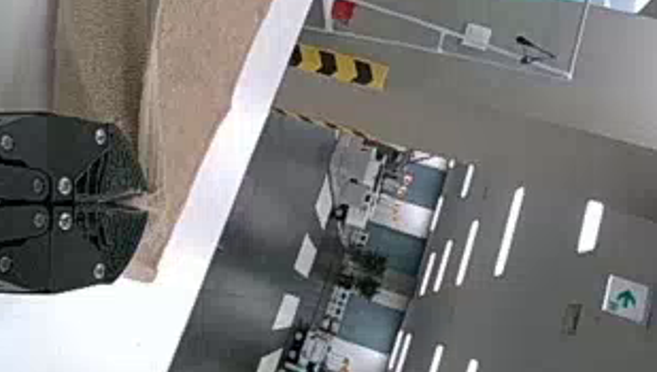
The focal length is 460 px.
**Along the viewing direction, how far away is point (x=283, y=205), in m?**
approx. 4.755 metres

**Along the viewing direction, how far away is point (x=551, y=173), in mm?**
approx. 2678 millimetres

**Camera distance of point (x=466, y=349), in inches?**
approx. 260.9 inches

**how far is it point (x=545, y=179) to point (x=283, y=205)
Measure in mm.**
approx. 2639 millimetres

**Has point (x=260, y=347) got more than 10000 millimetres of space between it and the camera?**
no

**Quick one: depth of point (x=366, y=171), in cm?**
approx. 834.8 centimetres

